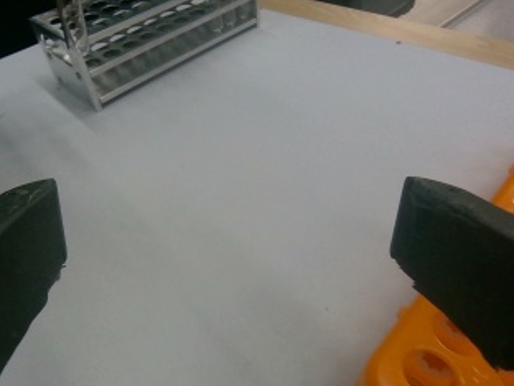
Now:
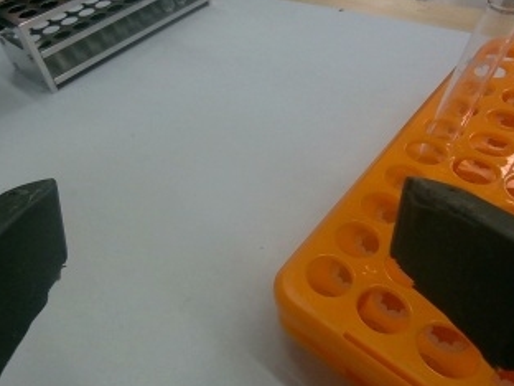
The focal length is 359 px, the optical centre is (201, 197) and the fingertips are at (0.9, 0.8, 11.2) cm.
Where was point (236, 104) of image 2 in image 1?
[291, 142]
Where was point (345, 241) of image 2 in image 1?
[444, 332]
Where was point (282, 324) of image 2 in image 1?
out of view
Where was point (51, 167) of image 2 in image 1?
[96, 195]
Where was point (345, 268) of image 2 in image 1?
[449, 367]
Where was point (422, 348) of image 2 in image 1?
out of view
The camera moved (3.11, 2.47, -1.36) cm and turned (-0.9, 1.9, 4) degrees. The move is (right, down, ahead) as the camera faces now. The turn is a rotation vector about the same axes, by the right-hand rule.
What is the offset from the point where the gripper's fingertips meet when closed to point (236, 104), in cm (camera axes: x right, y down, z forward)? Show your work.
In image 1: (291, 142)
Lens distortion: small
Corrected for the turn = (291, 142) rotated by (0.9, -1.9, -4) degrees = (274, 131)
Disparity in x = 274 - 236 = 38 px
Pixels from centre = 274 - 201 = 73 px
Depth = (focal length * move right - pixels from centre * move ahead) / disparity = (359 * 3.11 - 73 * (-1.36)) / 38 = (1116.49 - (-99.28)) / 38 = 1215.77 / 38 = 32.0 cm
Right of the camera = (x - centre x) * depth / focal length = (236 - 201) * 32.0 / 359 = 3.1 cm
Down from the camera = (y - centre y) * depth / focal length = (104 - 197) * 32.0 / 359 = -8.3 cm
Offset = (right, down, depth) - fingertips = (3.1, -8.3, 32.0) - (0.9, 0.8, 11.2) = (2.2, -9.1, 20.8) cm
If I closed now, would that point be between the fingertips? no
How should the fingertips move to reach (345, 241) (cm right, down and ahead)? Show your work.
In image 1: (444, 332)
Lens distortion: small
Corrected for the turn = (444, 332) rotated by (0.9, -1.9, -4) degrees = (434, 306)
Disparity in x = 434 - 345 = 89 px
Pixels from centre = 434 - 201 = 233 px
Depth = (focal length * move right - pixels from centre * move ahead) / disparity = (359 * 3.11 - 233 * (-1.36)) / 89 = (1116.49 - (-316.88)) / 89 = 1433.37 / 89 = 16.1 cm
Right of the camera = (x - centre x) * depth / focal length = (345 - 201) * 16.1 / 359 = 6.5 cm
Down from the camera = (y - centre y) * depth / focal length = (241 - 197) * 16.1 / 359 = 2.0 cm
Offset = (right, down, depth) - fingertips = (6.5, 2.0, 16.1) - (0.9, 0.8, 11.2) = (5.6, 1.2, 4.9) cm
If I closed now, would that point be between the fingertips? no
